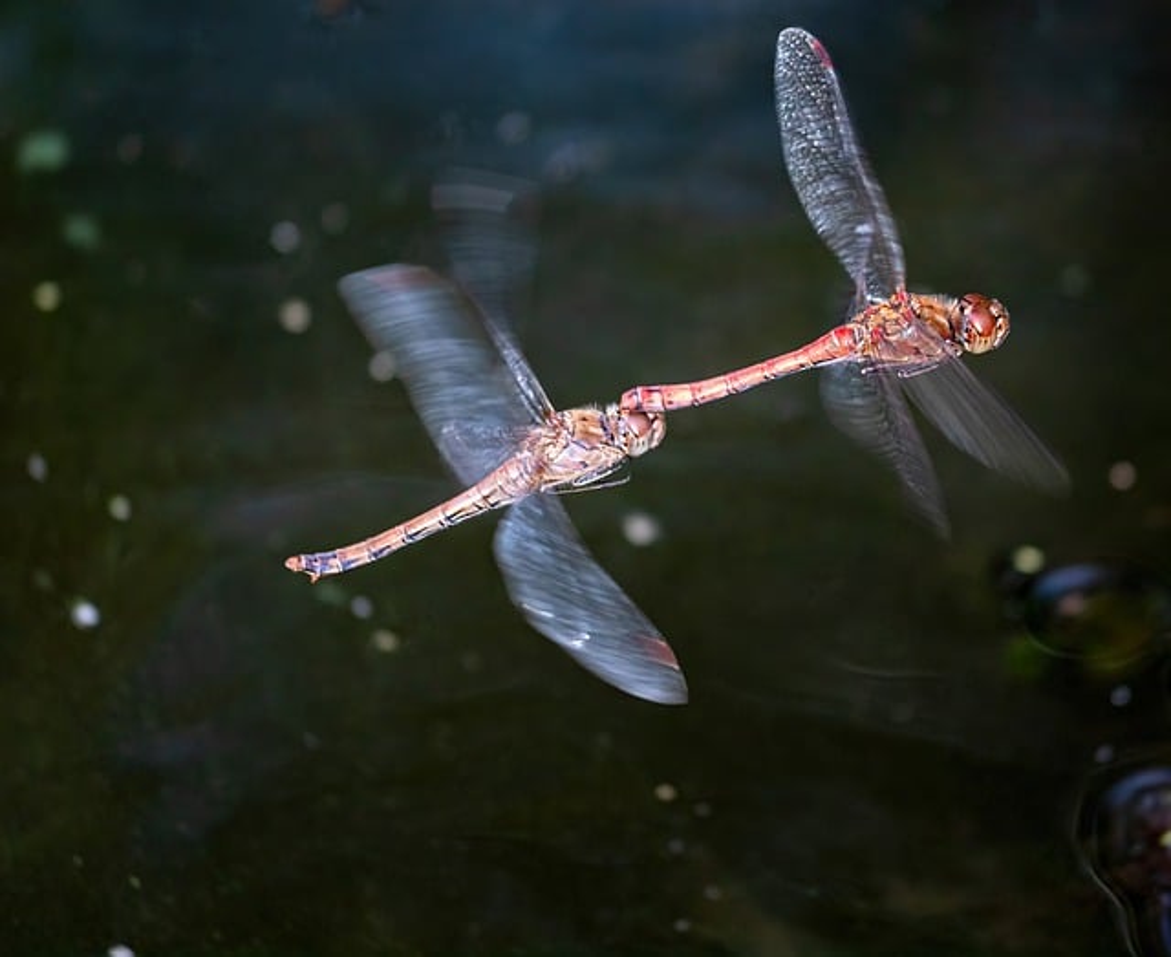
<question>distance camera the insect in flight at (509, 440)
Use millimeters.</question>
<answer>Approximately 211 mm</answer>
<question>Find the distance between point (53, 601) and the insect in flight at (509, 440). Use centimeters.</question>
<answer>Approximately 9.1 cm</answer>
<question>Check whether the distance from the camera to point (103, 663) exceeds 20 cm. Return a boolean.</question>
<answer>True</answer>
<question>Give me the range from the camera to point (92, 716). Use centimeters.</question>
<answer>Approximately 27.0 cm</answer>
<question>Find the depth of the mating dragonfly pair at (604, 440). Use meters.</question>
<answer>Approximately 0.205 m</answer>
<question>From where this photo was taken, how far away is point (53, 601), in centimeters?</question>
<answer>Approximately 27.6 cm</answer>
